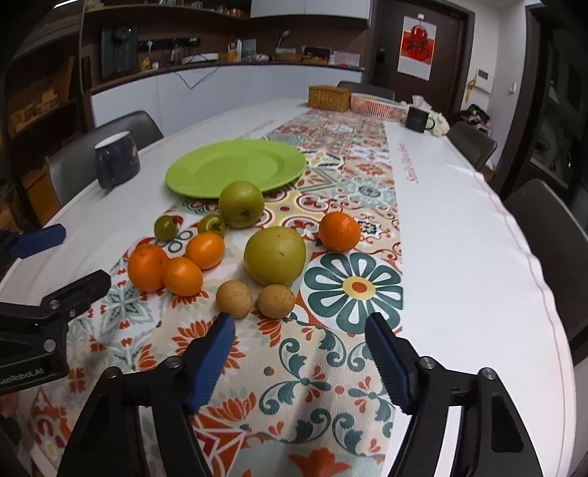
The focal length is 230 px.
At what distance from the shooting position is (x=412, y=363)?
69mm

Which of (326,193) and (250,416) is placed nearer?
(250,416)

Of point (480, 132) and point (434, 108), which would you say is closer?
point (480, 132)

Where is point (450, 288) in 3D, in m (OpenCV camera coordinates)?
(0.159, 0.049, 0.195)

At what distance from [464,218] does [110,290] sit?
0.479m

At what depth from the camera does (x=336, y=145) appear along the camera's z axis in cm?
47.4

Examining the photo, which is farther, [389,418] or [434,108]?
[434,108]

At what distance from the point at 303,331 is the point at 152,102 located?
49.19 inches

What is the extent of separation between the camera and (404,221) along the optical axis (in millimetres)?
276

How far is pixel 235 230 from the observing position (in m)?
0.243

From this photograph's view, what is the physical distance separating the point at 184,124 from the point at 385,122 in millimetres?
1074

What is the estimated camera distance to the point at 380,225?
26.4cm

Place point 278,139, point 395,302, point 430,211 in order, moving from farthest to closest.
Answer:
point 278,139
point 430,211
point 395,302

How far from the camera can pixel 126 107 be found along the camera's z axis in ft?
2.374

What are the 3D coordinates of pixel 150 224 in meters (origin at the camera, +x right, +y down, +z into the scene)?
(-0.178, -0.020, 0.249)

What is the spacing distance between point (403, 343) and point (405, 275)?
5.48 inches

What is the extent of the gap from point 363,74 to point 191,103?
4.568ft

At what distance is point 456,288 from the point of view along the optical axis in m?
0.195

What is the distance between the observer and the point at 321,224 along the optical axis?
21.6 centimetres

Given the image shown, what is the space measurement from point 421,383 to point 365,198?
0.275 m

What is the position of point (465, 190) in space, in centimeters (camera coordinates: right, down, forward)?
(35.8, -10.8, 38.6)

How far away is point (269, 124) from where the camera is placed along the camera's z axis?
59.5 centimetres

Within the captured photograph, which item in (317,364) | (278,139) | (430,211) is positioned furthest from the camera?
(278,139)
